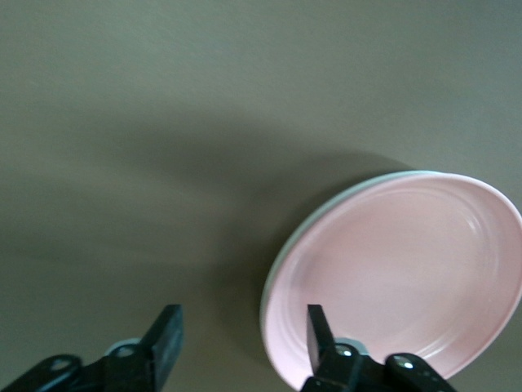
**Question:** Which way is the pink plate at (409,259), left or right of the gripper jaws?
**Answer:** right

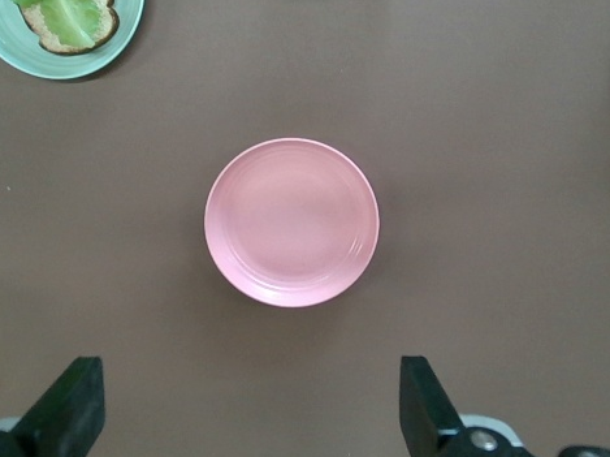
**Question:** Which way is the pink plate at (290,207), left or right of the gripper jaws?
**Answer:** right

